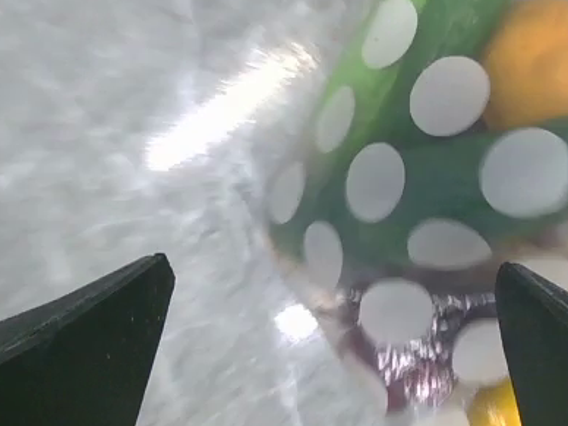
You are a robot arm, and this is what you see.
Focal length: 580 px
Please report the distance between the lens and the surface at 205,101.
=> Roughly 299 mm.
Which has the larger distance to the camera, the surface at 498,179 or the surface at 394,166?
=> I think the surface at 394,166.
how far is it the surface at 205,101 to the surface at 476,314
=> Somewhere around 170 mm.
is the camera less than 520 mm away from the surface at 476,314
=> Yes
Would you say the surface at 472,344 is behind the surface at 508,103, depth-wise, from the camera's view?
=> Yes
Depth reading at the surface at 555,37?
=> That's 189 mm.
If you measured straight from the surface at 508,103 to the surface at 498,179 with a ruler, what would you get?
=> The distance is about 29 mm.
